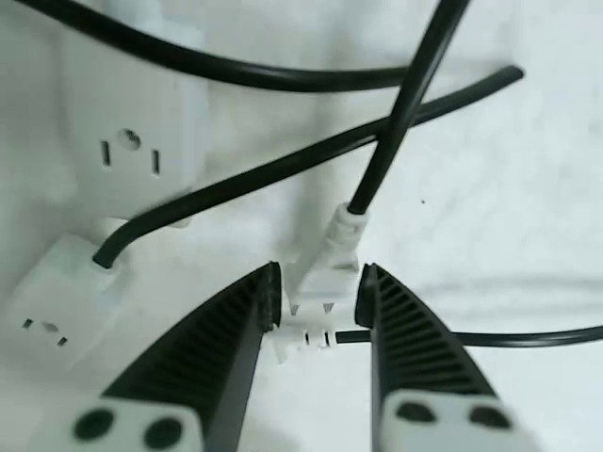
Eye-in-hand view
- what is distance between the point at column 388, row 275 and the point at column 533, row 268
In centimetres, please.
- 5.6 centimetres
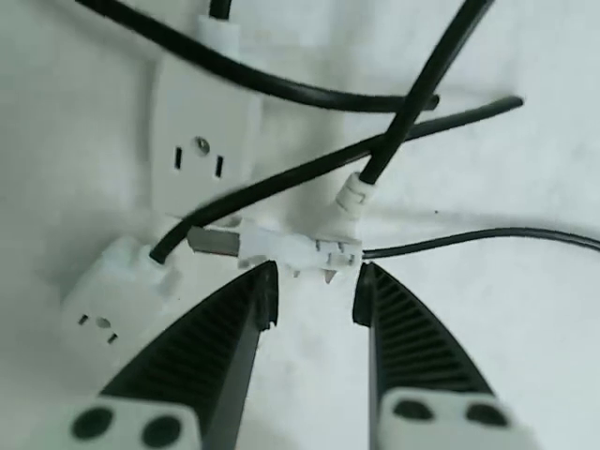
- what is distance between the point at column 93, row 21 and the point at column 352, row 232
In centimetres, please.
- 10.4 centimetres
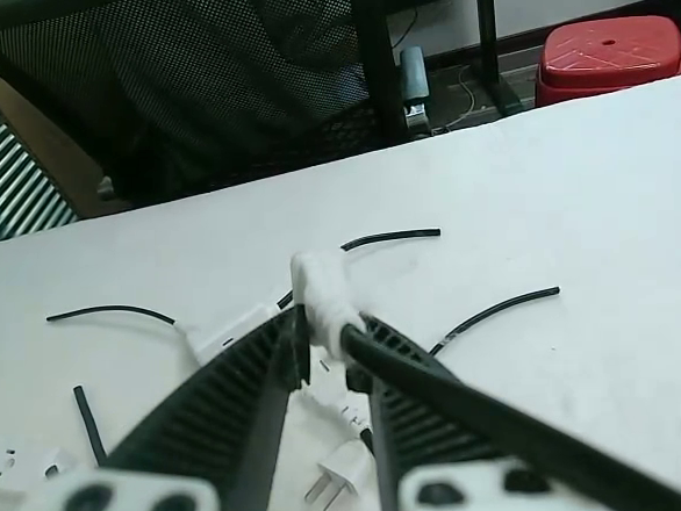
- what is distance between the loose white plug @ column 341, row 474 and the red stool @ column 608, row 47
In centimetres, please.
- 118.9 centimetres
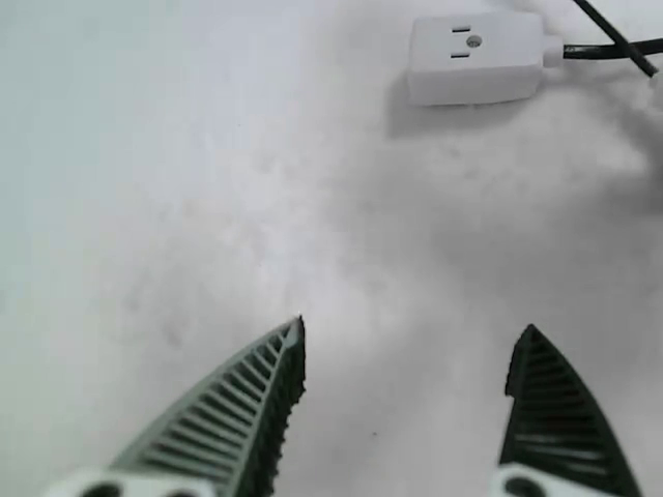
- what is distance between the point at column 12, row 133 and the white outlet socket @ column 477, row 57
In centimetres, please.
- 26.6 centimetres
